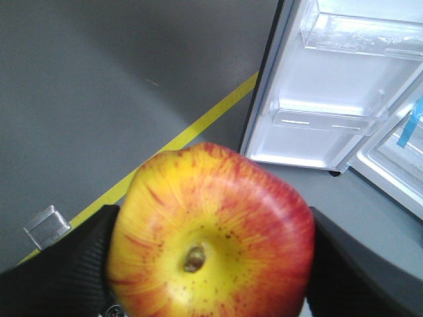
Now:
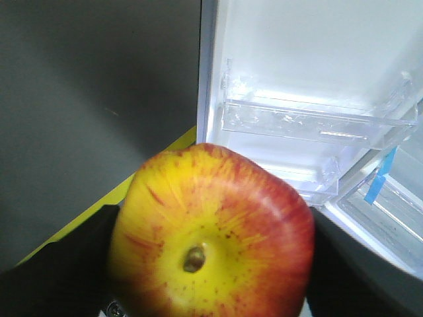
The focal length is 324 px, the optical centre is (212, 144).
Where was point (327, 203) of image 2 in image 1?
[360, 153]
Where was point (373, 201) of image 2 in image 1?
[405, 143]
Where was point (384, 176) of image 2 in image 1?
[417, 116]
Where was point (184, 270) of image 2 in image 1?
moved
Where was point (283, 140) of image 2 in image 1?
[339, 74]
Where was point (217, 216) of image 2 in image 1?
moved
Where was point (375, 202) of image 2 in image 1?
[408, 144]
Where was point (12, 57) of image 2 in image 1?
[55, 36]
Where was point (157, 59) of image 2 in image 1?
[190, 37]
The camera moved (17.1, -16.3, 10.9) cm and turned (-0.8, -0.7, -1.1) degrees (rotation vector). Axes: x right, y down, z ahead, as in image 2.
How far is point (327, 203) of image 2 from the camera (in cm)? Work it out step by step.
Match in image 1: (360, 153)
Lens distortion: small
Without the rotation = (360, 153) rotated by (0.8, 0.7, 1.1) degrees = (365, 151)
Shift in y = 151 - 203 = -52 px
Pixels from centre = 151 - 144 = 7 px
Depth = (focal length · move down - pixels from centre · move ahead) / shift = (324 · (-16.3) - 7 · 10.9) / (-52) = (-5281.2 - 76.3) / (-52) = -5357.5 / (-52) = 103.0 cm
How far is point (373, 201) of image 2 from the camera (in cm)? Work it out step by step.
Match in image 1: (405, 143)
Lens distortion: small
Without the rotation = (405, 143) rotated by (0.8, 0.7, 1.1) degrees = (410, 142)
Shift in y = 142 - 201 = -59 px
Pixels from centre = 142 - 144 = -2 px
Depth = (focal length · move down - pixels from centre · move ahead) / shift = (324 · (-16.3) - (-2) · 10.9) / (-59) = (-5281.2 - (-21.8)) / (-59) = -5259.4 / (-59) = 89.1 cm
